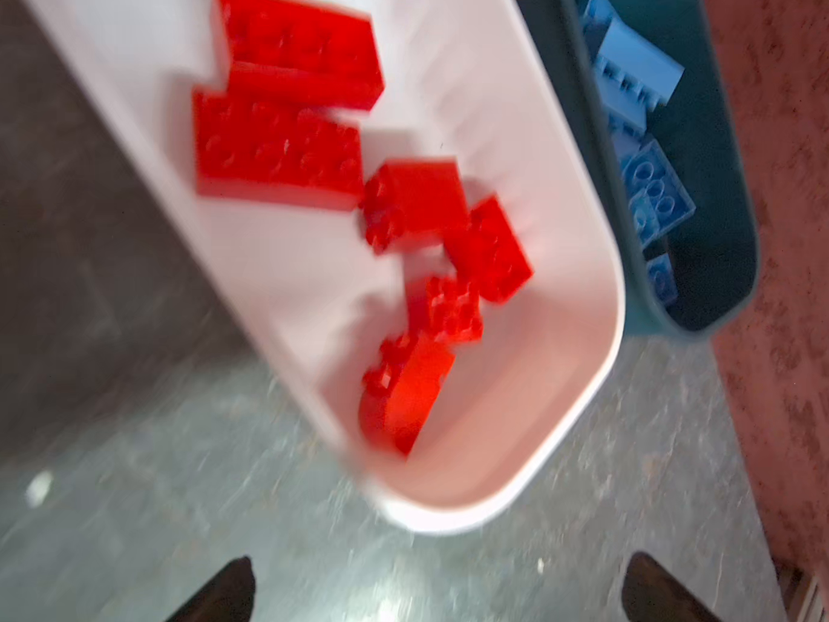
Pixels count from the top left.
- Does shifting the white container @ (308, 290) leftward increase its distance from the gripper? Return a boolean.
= true
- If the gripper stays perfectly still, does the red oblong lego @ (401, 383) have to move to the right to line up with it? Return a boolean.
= true
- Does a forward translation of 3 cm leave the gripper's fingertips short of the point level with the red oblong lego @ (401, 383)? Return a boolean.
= true
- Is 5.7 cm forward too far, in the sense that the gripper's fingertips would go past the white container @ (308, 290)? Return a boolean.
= false
